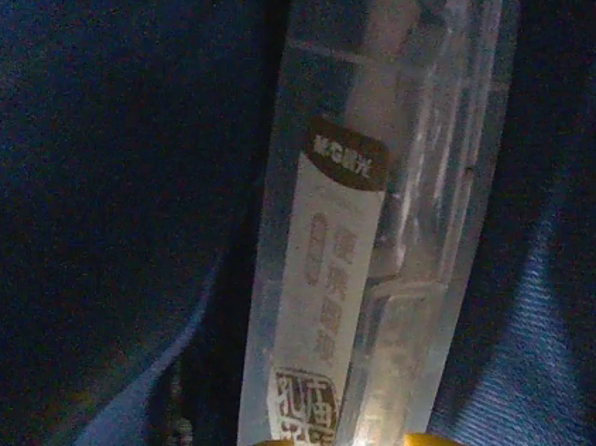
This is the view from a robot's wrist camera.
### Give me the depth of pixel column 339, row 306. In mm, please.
The depth is 95 millimetres.

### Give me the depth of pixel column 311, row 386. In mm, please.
The depth is 98 millimetres.

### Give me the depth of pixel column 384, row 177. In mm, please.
The depth is 88 millimetres.

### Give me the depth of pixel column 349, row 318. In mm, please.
The depth is 94 millimetres.

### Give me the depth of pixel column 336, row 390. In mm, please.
The depth is 96 millimetres.

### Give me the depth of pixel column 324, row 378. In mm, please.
The depth is 97 millimetres.

